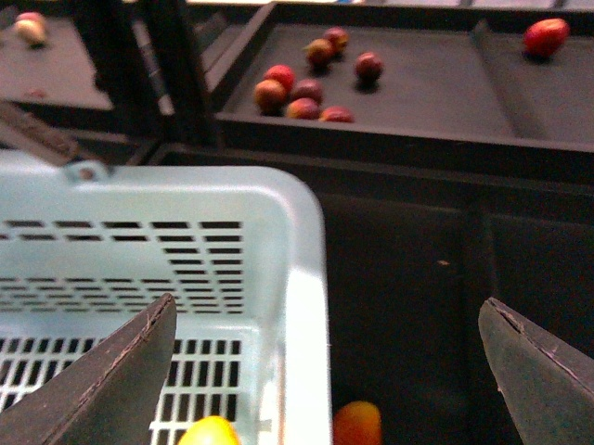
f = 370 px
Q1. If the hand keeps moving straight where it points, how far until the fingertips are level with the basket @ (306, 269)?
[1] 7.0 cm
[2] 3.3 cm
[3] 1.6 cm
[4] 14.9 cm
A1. [1]

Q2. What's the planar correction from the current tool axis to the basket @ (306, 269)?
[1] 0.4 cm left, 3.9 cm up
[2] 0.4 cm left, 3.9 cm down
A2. [2]

